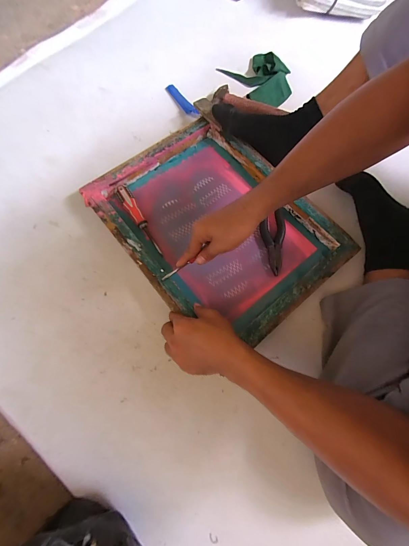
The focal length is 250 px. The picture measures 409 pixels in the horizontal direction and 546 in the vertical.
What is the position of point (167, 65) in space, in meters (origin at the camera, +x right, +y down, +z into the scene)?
(-0.099, -0.559, 0.663)

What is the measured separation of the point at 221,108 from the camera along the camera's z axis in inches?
20.78

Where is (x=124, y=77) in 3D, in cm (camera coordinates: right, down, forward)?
(-20.6, -50.5, 63.7)

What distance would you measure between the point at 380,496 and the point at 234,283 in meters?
0.33

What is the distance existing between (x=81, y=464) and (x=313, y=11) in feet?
3.93

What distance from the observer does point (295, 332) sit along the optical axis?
46.6cm

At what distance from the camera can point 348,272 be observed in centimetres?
49.3

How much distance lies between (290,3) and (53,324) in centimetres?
109.6

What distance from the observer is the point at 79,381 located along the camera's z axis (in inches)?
16.23

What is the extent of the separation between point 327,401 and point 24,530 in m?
0.48

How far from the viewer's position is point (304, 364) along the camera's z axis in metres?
0.43

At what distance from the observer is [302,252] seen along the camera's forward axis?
50.1 cm

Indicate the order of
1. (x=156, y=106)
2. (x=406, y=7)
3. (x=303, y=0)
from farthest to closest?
(x=303, y=0) > (x=156, y=106) > (x=406, y=7)

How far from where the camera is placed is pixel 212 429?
39.8 cm

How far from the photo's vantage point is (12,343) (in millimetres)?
427

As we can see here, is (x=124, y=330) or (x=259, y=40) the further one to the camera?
(x=259, y=40)

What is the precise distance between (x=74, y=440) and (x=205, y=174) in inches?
21.95

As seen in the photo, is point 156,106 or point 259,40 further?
point 259,40

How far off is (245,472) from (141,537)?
17.1 centimetres

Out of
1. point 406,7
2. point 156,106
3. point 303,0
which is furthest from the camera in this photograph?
point 303,0

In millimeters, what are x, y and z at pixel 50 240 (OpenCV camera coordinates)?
(-310, -66, 498)

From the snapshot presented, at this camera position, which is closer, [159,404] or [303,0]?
[159,404]

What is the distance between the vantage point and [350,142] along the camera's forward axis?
0.963 feet
